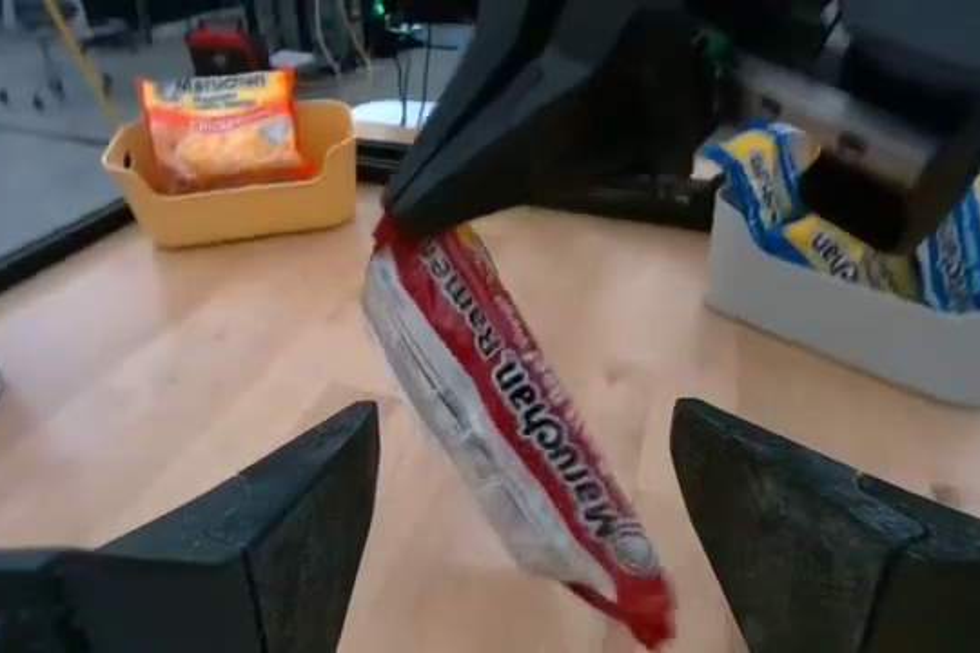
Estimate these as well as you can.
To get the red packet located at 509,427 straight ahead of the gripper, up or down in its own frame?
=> down
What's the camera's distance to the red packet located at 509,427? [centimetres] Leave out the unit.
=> 16.1
